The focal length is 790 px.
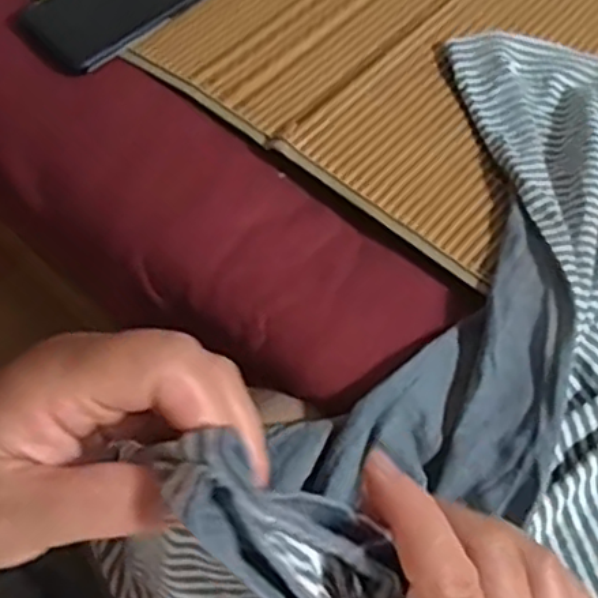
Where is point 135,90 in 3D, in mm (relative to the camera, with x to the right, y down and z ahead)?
(-122, -155, 575)

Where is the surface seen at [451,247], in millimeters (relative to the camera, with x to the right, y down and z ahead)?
(99, -35, 521)

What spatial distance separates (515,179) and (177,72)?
253 millimetres

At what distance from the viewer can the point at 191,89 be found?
0.572 metres

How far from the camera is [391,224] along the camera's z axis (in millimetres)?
529

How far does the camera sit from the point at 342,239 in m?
0.532

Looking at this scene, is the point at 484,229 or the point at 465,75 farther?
the point at 465,75

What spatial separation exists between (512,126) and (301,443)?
273 mm

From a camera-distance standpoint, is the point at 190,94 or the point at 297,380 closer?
the point at 297,380

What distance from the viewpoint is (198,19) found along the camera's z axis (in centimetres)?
60.3

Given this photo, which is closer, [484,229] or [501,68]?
[484,229]

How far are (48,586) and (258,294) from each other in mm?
211

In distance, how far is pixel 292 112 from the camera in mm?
559

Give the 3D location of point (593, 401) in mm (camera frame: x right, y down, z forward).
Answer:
(168, 58, 465)

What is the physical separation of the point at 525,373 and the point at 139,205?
278 millimetres

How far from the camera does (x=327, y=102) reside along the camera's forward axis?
56.5cm

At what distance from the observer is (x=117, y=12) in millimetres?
594

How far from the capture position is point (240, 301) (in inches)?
20.13

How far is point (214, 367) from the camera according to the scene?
253 millimetres

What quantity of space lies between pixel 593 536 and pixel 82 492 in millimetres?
324

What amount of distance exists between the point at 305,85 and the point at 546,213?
0.194 m
